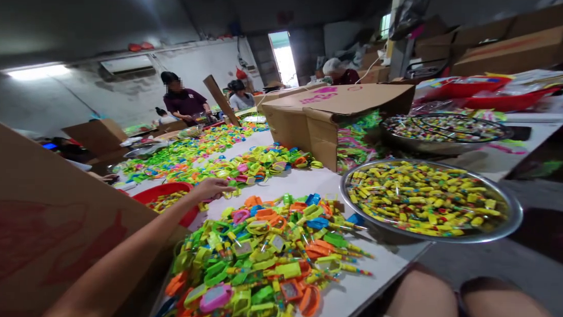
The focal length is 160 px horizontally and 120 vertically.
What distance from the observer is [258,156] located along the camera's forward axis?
0.807m

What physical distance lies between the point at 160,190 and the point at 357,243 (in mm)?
810

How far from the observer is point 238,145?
127.7 centimetres

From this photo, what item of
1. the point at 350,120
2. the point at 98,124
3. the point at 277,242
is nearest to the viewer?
the point at 277,242

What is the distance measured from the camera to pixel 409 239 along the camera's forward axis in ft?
1.223

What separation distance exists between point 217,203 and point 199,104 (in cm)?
201.3

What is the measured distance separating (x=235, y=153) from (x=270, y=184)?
1.780ft

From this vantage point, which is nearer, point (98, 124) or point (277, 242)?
point (277, 242)

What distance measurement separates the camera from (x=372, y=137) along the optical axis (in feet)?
2.497

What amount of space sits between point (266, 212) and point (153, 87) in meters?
4.653

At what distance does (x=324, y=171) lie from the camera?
0.708 meters

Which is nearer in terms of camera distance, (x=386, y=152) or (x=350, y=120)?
(x=386, y=152)

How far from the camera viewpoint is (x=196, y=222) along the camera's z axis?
581mm

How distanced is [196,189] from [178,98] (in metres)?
2.075

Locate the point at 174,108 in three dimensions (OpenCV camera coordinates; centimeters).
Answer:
(-134.1, -82.8, 202.8)

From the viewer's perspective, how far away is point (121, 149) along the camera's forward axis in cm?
198.4

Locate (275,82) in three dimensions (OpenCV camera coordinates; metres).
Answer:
(-0.180, -2.687, 4.460)

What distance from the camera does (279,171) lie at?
0.754 m

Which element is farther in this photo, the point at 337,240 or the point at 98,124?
the point at 98,124

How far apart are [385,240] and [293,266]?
0.243m

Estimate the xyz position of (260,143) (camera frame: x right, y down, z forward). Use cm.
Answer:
(-16.5, -15.0, 127.4)

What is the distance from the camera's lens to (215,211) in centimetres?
62.2

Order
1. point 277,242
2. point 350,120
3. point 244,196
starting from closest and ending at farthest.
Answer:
point 277,242, point 244,196, point 350,120
